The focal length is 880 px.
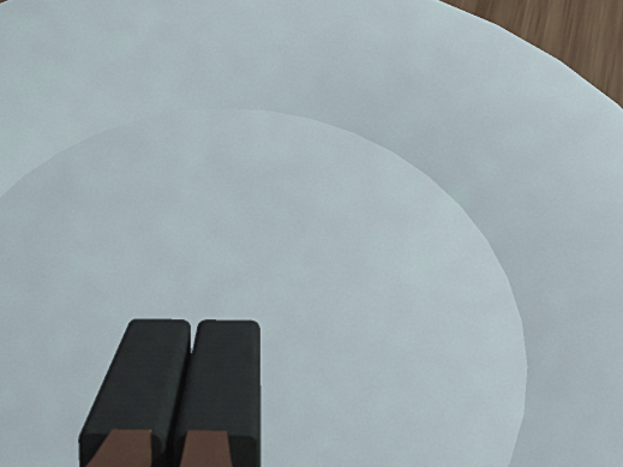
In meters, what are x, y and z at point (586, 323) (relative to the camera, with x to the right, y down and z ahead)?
(0.064, 0.021, 0.209)

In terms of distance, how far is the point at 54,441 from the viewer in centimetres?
18.6

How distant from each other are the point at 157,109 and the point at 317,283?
0.072m

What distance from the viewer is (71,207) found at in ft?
0.735

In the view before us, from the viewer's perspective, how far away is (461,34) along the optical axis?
25.9cm

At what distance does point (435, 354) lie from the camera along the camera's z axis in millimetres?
206

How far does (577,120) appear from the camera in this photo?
0.791ft

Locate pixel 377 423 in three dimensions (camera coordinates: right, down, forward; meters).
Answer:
(0.014, 0.042, 0.194)

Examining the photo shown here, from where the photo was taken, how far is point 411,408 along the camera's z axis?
0.197 meters

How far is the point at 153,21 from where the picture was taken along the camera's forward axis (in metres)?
0.257

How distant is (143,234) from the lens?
0.723 feet
